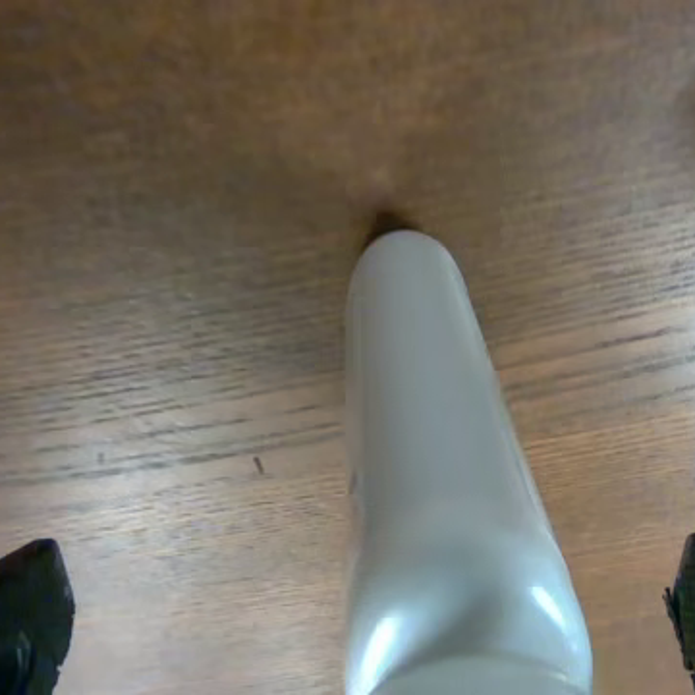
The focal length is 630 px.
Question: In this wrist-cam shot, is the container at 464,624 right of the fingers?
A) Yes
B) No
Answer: A

